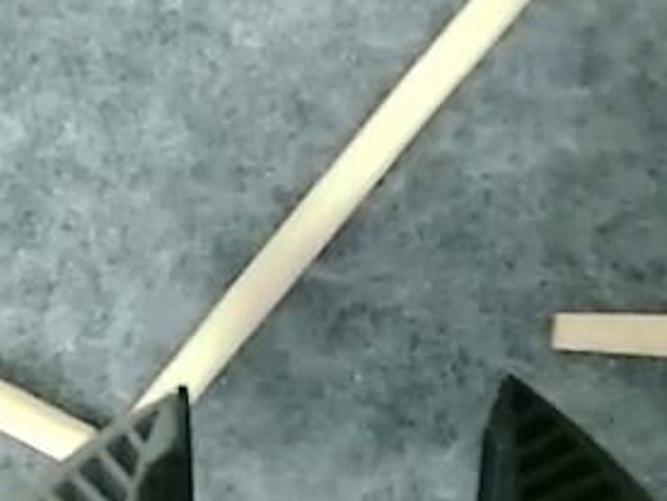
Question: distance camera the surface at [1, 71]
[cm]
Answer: The surface at [1, 71] sits about 14.1 cm away.

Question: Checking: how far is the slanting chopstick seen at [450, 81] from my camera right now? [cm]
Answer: Estimated at 13.4 cm.

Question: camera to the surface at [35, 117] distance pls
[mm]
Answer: Depth: 141 mm.

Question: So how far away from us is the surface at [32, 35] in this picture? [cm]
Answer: The camera is 14.0 cm from the surface at [32, 35].

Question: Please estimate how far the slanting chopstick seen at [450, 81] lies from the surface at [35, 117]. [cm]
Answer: Close to 5.3 cm.

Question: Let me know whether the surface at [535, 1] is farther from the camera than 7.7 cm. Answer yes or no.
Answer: yes

